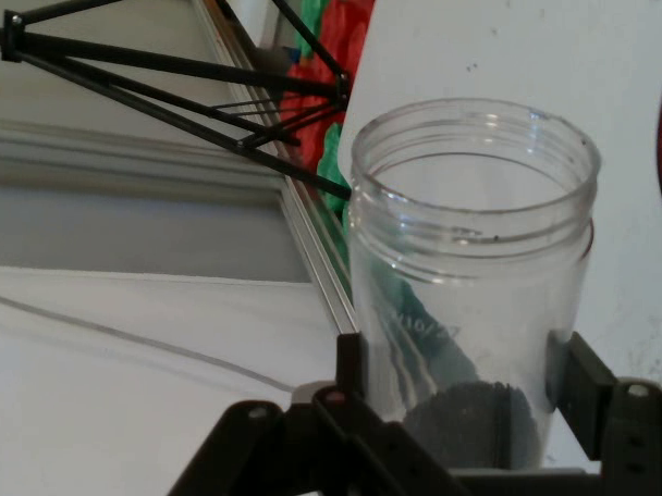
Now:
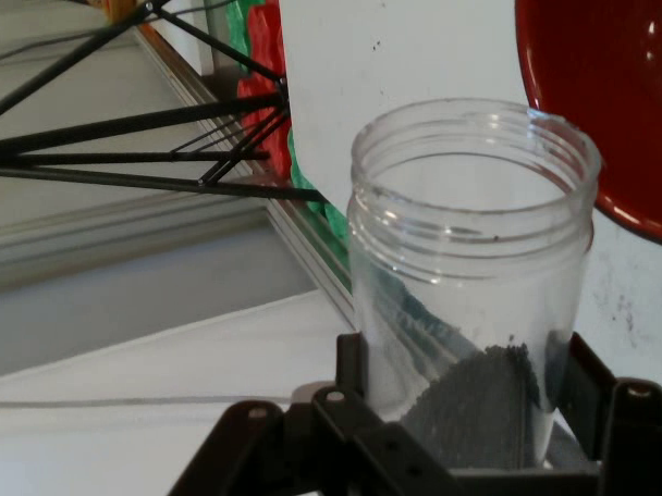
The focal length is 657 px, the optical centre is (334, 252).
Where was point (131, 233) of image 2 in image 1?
[144, 172]
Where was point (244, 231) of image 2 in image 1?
[252, 207]
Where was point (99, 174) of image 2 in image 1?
[145, 102]
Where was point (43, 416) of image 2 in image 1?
[11, 315]
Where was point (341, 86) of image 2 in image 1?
[416, 95]
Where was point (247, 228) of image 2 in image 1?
[256, 206]
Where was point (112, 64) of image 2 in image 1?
[162, 11]
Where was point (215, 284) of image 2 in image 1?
[211, 247]
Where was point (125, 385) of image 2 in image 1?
[101, 313]
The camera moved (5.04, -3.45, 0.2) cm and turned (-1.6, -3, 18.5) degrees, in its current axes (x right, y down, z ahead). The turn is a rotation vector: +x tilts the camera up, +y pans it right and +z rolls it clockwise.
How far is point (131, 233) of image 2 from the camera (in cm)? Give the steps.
In image 1: (144, 172)
Lens distortion: small
With the camera's turn undone = (144, 172) rotated by (1.6, 3, -18.5) degrees = (162, 213)
Disparity in x = 162 - 131 = 31 px
Pixels from centre = 162 - 334 = -172 px
Depth = (focal length * move right - pixels from centre * move ahead) / disparity = (657 * 5.04 - (-172) * 0.2) / 31 = (3311.28 - (-34.4)) / 31 = 3345.68 / 31 = 107.9 cm
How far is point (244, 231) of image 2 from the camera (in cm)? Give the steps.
In image 1: (252, 207)
Lens distortion: small
With the camera's turn undone = (252, 207) rotated by (1.6, 3, -18.5) degrees = (273, 212)
Disparity in x = 273 - 244 = 29 px
Pixels from centre = 273 - 334 = -61 px
Depth = (focal length * move right - pixels from centre * move ahead) / disparity = (657 * 5.04 - (-61) * 0.2) / 29 = (3311.28 - (-12.2)) / 29 = 3323.48 / 29 = 114.6 cm
